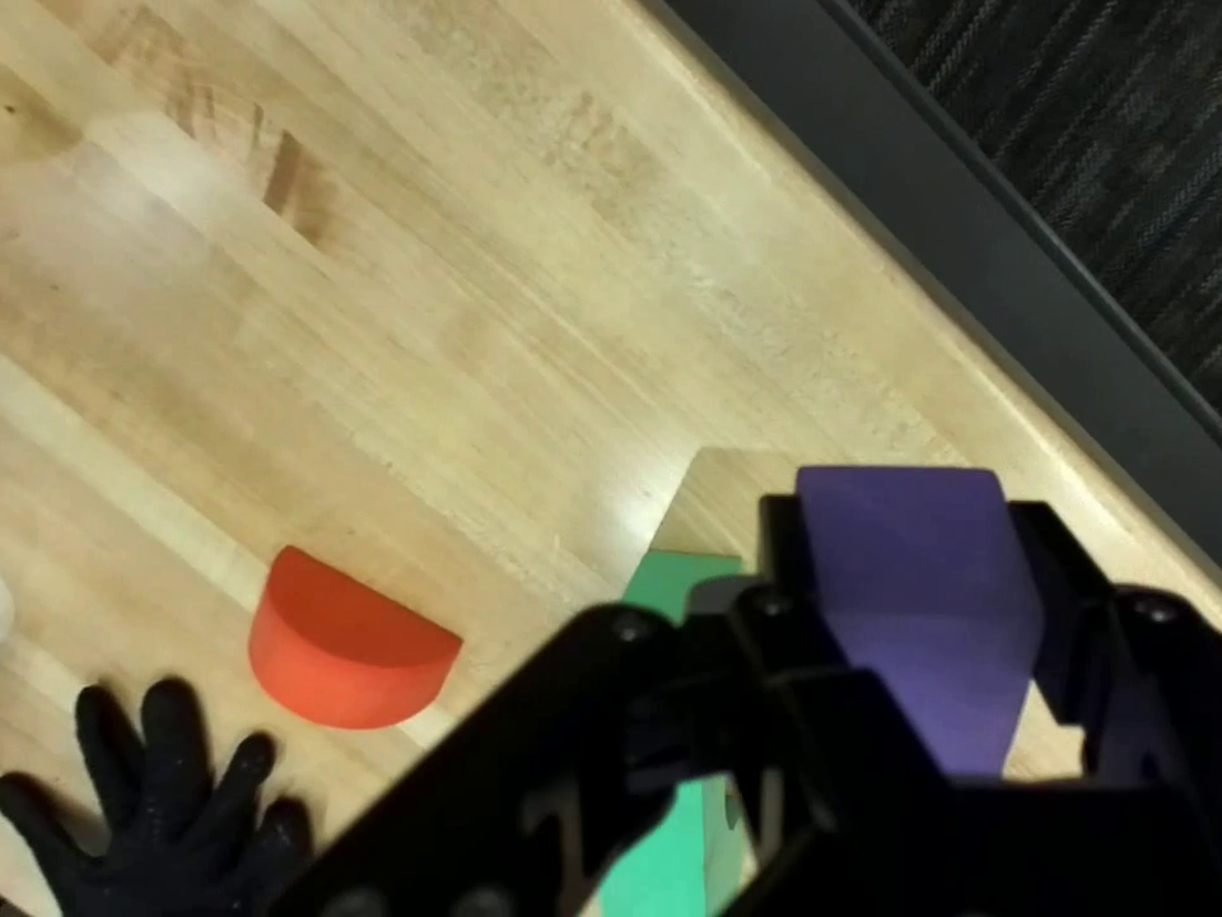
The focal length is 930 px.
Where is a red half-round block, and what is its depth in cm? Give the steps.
Position in the image: (354, 650)
Edge pixels: (256, 609), (431, 704)
Size in the image = √((431 − 256)² + (704 − 609)²) = 199 px
Physical size ≈ 7.5 cm
Depth = focal length × physical size ÷ size in the image = 930 × 7.5 ÷ 199 = 35.1 cm
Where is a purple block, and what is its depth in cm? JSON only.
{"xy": [920, 572], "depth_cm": 14.7}
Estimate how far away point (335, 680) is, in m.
0.346
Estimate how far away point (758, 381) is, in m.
0.307
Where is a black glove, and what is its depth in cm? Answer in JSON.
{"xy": [164, 817], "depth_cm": 43.0}
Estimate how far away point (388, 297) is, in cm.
31.9
